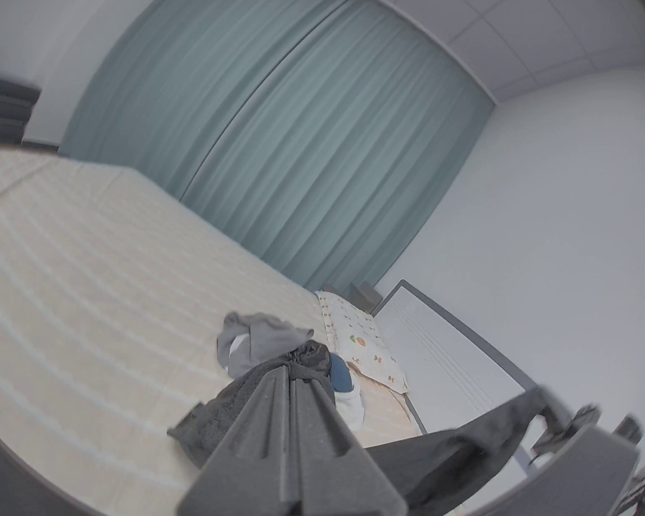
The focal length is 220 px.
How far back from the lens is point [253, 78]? About 129.3 cm
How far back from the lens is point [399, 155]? About 161.3 cm
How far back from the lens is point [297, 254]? About 166.1 cm
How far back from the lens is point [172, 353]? About 35.7 cm
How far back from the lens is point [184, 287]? About 56.1 cm
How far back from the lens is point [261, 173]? About 147.7 cm
